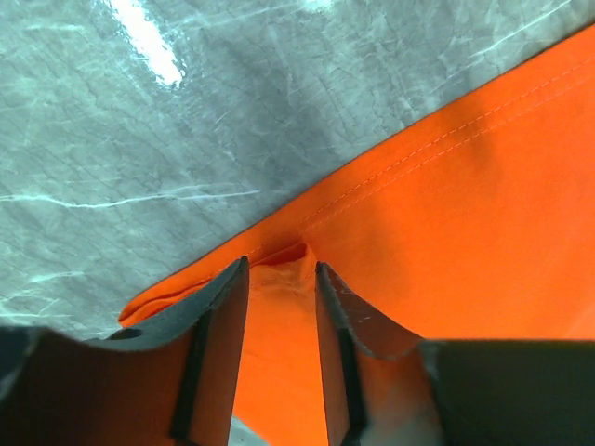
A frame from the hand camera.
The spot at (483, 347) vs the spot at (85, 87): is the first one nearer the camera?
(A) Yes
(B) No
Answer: A
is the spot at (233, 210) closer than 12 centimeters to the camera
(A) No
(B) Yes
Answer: A
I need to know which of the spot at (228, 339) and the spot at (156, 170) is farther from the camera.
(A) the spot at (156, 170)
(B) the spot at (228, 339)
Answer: A
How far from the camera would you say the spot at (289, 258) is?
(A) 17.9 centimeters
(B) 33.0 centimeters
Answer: A
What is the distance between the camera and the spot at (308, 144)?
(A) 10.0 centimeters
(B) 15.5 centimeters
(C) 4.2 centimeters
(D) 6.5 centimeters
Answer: B
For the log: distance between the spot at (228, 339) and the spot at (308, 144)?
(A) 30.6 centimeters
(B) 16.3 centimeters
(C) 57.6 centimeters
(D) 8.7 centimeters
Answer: D
